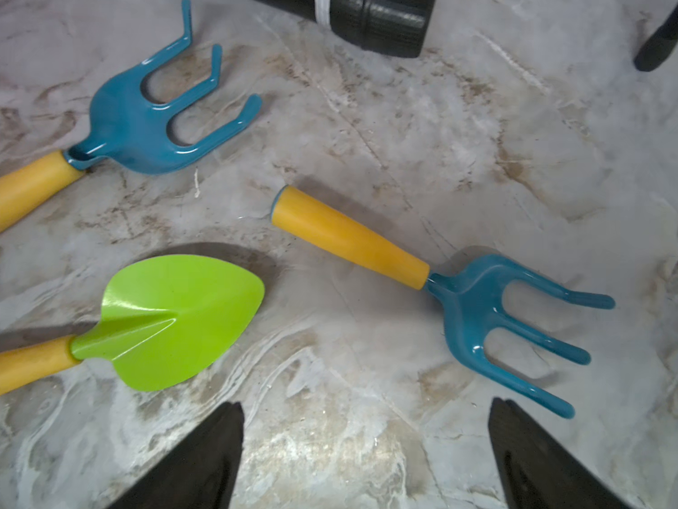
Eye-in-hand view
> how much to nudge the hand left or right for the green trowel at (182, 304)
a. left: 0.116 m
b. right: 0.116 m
a. left: 0.116 m
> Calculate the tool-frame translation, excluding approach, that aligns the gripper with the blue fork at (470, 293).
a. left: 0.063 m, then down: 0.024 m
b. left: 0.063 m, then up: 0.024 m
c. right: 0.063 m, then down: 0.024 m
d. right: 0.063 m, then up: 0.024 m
c. right: 0.063 m, then down: 0.024 m
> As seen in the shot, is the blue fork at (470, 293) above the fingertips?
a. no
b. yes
b. yes
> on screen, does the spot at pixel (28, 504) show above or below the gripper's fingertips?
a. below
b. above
a. below
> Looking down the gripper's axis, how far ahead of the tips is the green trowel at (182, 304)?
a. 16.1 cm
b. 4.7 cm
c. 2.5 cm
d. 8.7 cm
d. 8.7 cm
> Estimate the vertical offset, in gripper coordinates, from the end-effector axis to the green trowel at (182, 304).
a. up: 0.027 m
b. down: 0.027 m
b. down: 0.027 m
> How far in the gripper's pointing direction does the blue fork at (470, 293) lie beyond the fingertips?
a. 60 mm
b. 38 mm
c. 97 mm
c. 97 mm
